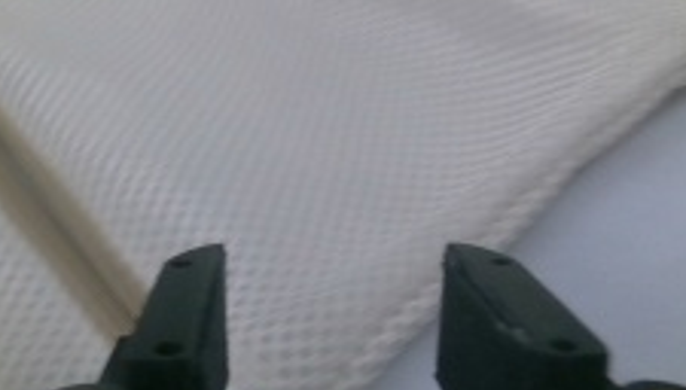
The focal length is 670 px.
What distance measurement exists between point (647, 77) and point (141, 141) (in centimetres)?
14.2

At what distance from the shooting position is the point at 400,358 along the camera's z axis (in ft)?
0.480

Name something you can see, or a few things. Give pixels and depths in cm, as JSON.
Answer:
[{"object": "mat", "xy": [501, 95], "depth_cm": 20.0}]

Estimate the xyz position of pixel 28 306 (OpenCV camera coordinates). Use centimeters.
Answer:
(-7.0, 2.5, 14.0)

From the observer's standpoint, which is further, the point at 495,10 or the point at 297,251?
the point at 495,10

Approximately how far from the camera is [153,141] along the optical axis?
0.184 meters

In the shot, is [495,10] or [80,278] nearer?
[80,278]

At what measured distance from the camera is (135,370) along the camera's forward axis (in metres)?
0.069

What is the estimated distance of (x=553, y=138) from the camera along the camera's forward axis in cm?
18.3

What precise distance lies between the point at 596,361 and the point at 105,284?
0.114 m

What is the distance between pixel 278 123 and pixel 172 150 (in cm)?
3.2

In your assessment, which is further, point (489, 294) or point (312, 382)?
point (312, 382)

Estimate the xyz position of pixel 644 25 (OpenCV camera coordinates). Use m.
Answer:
(0.090, -0.050, 0.215)

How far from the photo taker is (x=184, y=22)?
225 mm

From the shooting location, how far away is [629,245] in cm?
17.2

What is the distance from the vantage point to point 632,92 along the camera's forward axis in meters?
0.193

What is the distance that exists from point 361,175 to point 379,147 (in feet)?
0.039

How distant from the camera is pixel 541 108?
7.61 inches
